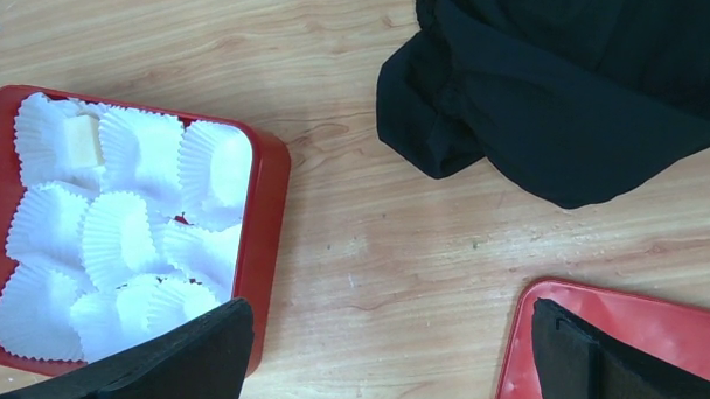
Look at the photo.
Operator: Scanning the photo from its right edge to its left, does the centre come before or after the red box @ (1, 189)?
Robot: before
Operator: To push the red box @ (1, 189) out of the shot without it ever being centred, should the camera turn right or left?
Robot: right
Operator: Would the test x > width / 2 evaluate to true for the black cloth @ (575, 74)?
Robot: yes
